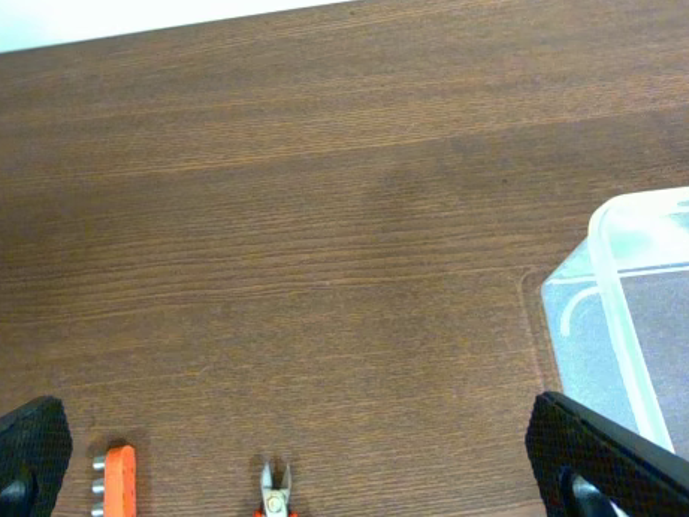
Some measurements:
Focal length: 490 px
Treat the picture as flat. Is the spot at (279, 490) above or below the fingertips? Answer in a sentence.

In the picture, the spot at (279, 490) is below the fingertips.

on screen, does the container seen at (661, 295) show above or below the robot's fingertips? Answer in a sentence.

In the image, the container seen at (661, 295) is above the robot's fingertips.

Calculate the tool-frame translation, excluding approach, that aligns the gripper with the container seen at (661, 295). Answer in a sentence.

Go 22.3 centimetres right and 8.4 centimetres down.

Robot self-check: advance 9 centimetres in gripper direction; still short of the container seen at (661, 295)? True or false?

True.

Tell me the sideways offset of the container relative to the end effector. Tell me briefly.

Looks like 22.3 centimetres right.

